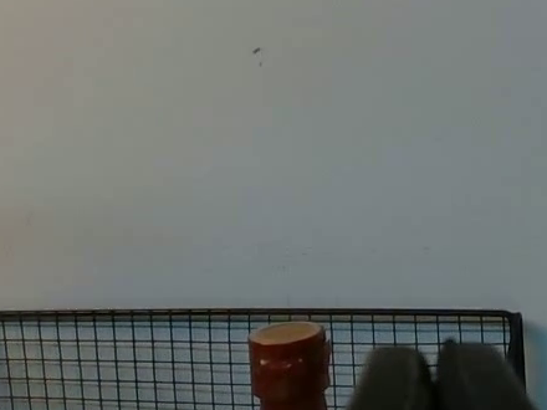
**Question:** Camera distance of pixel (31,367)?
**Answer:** 762mm

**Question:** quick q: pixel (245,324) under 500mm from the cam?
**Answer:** no

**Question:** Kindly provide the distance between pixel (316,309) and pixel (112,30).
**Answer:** 207mm

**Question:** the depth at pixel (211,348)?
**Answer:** 717mm

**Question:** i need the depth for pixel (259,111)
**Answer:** 665mm

